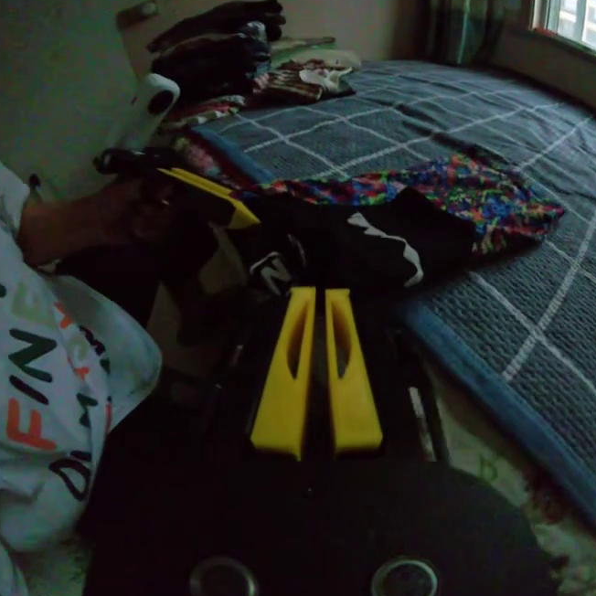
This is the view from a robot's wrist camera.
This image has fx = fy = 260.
What depth does the camera see pixel <389, 76> at in cm? No need to be exact. Answer in a sentence.
From where the picture was taken, pixel <389, 76> is about 78 centimetres away.

distance camera pixel <408, 292>
(Unit: cm) No need to be exact. Answer in a sentence.
The range from the camera to pixel <408, 292> is 24 centimetres.

Estimate the distance from the camera to pixel <456, 173>. (Unit: cm) No need to be exact. Answer in a sentence.
The camera sees pixel <456, 173> at a depth of 34 centimetres.

Along the viewing direction, how far away is pixel <349, 159> in cm? No need to be exact. Answer in a sentence.
The depth of pixel <349, 159> is 39 centimetres.

Is the separation between pixel <558, 227> and the camera under 60 centimetres? Write 1 for yes and 0 for no.
1

Looking at this photo, what's the depth of pixel <338, 125> in cm? No need to be exact. Answer in a sentence.
Pixel <338, 125> has a depth from the camera of 48 centimetres.

